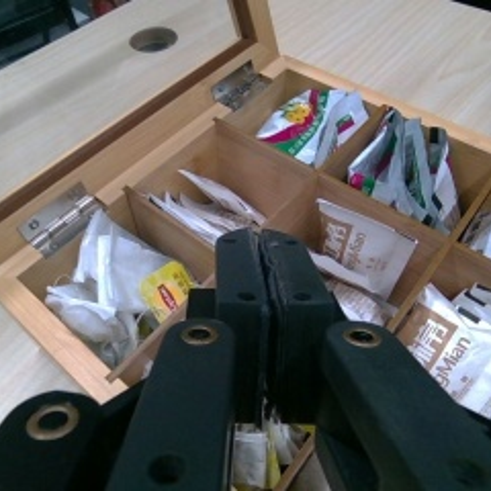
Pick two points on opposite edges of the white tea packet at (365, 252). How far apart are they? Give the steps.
Real size ≈ 4.3 cm
Endpoints: (322, 231), (401, 270)
Size in pixels = sqrt((401 - 322)^2 + (270 - 231)^2) = 88 px
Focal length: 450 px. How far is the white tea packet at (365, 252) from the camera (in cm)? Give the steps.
Distance = focal length * real size / size in pixels = 450 * 4.3 / 88 = 22.0 cm
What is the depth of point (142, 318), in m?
0.196
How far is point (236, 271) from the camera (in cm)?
9.3
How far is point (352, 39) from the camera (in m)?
0.435
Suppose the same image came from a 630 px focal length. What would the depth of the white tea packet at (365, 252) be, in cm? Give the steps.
Distance = focal length * real size / size in pixels = 630 * 4.3 / 88 = 30.8 cm
